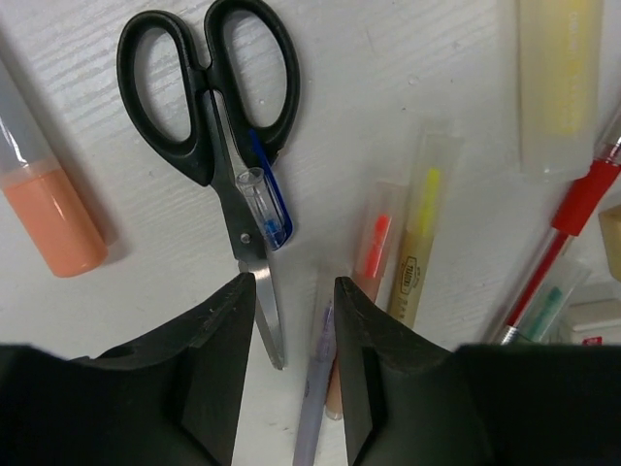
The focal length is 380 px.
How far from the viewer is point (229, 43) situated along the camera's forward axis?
13.5cm

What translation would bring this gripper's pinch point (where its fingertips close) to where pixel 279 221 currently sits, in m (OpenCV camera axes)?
(-0.005, -0.024, 0.003)

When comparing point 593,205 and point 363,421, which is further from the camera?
point 593,205

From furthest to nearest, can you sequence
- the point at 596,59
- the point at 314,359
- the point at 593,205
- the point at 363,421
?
the point at 314,359, the point at 593,205, the point at 596,59, the point at 363,421

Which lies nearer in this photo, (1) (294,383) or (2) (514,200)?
(2) (514,200)

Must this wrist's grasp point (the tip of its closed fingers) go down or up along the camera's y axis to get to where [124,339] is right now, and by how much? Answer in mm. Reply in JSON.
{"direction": "down", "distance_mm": 32}

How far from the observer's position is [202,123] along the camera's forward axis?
0.138 m

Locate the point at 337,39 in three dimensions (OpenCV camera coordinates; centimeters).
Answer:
(1.1, -7.0, 13.3)

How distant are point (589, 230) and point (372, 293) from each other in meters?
0.093

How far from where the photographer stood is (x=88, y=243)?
0.491 ft

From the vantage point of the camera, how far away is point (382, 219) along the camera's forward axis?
15.3 cm

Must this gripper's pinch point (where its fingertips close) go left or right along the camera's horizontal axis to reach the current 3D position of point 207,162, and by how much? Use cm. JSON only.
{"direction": "left", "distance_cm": 3.2}

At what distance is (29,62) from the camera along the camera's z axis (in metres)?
0.139

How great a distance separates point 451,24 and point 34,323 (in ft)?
0.729

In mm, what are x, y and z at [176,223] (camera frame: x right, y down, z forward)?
(-55, -6, 161)

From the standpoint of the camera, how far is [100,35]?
0.442 ft

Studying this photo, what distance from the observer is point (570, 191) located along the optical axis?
148 millimetres

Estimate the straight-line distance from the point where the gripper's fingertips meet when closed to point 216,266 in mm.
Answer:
39

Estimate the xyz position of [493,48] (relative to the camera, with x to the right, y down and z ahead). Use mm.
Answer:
(66, -67, 132)

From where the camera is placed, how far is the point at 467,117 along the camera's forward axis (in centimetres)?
14.1

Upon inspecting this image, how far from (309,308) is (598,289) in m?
0.128

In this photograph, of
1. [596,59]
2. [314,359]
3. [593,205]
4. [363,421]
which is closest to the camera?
[363,421]

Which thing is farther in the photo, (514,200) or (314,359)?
(314,359)

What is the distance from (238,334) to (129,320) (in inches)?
3.60

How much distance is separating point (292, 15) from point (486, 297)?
0.140m

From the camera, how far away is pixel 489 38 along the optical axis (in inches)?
5.17
